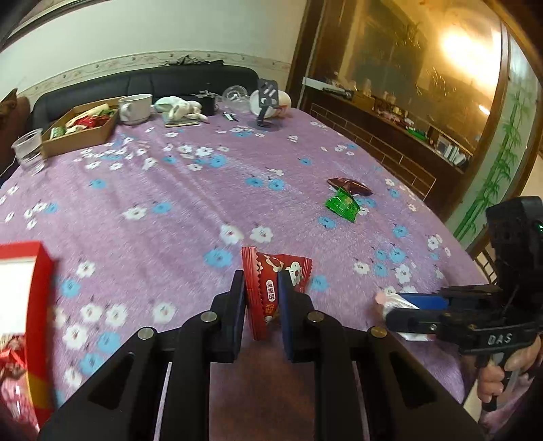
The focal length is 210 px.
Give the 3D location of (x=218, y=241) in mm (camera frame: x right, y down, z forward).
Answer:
(-41, 18, 201)

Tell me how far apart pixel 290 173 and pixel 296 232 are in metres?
0.14

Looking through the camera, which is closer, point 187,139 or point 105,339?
point 105,339

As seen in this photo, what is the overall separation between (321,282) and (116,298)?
0.18m

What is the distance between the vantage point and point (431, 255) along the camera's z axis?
24.4 cm

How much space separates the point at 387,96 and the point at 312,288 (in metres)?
1.48

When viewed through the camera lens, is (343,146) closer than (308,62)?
Yes

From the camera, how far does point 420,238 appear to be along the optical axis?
0.27m

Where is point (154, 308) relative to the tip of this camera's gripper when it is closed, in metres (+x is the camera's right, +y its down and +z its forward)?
(-0.083, 0.032, 0.008)

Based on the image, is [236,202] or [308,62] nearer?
[236,202]

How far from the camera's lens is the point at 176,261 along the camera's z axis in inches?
6.90

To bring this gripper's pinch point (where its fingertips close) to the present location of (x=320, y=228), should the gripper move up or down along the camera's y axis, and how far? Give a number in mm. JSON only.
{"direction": "up", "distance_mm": 27}

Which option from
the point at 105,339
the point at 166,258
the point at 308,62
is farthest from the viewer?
the point at 308,62

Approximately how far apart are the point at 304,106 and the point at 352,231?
1465 mm

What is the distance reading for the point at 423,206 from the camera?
34.5 cm

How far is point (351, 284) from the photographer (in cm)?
19.2

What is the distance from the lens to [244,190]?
10.73 inches

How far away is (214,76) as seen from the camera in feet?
4.07

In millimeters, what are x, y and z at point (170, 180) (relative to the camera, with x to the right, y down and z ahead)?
(-119, -55, 254)

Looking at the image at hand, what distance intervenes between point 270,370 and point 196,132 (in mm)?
426

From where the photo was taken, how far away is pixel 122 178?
24.2 centimetres

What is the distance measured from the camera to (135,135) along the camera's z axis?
34.4 centimetres

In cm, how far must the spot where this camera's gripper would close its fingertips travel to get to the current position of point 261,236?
9.1

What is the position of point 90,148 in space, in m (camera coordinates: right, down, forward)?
(-0.341, -0.150, 0.296)

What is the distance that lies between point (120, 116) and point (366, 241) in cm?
56.6

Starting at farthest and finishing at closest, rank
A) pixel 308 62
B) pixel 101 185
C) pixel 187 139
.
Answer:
1. pixel 308 62
2. pixel 187 139
3. pixel 101 185

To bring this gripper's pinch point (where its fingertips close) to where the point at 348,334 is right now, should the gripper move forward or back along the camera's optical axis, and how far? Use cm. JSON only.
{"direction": "back", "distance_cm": 6.2}
